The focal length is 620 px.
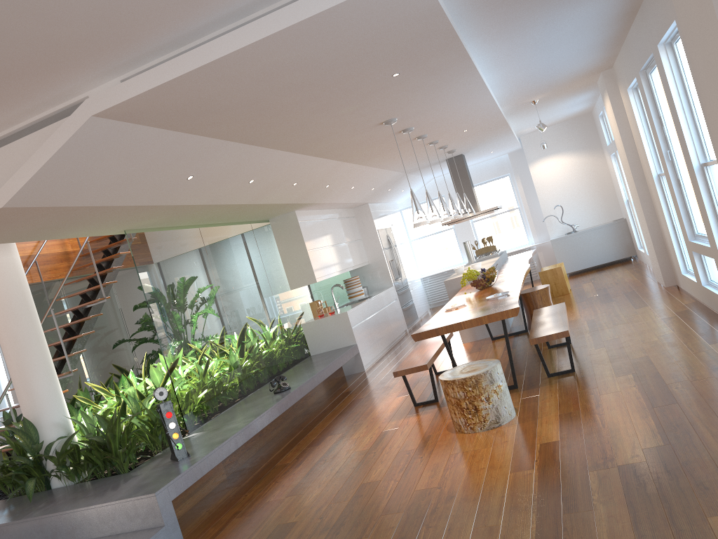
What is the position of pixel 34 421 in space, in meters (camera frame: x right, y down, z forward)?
(-2.62, 1.22, 5.01)

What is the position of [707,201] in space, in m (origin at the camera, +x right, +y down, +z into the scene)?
(2.75, -0.54, 4.91)

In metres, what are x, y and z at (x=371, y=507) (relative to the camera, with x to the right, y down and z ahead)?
(0.07, 1.40, 3.66)

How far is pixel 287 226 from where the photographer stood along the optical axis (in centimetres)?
819

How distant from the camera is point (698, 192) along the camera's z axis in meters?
5.01

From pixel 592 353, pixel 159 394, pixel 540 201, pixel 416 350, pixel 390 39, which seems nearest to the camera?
pixel 390 39

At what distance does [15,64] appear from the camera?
110 inches

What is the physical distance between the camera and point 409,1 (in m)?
2.98

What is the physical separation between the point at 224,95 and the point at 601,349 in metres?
3.98

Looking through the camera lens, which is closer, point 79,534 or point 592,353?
point 79,534

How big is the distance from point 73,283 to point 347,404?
3787 mm

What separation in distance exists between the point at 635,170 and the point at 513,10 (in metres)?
4.04

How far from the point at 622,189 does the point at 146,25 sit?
9194 millimetres

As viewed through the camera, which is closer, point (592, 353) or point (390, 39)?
point (390, 39)

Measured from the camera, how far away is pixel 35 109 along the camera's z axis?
3384mm

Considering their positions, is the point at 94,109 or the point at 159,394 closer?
the point at 94,109

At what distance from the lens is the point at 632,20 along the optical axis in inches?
213

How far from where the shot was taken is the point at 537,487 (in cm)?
325

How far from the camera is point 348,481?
4204 mm

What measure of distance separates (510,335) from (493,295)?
1.87 meters

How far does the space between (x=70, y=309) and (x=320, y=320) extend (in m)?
3.00

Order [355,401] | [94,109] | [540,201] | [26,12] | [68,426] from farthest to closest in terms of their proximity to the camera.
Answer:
[540,201] → [355,401] → [68,426] → [94,109] → [26,12]

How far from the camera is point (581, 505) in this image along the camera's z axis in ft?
9.59
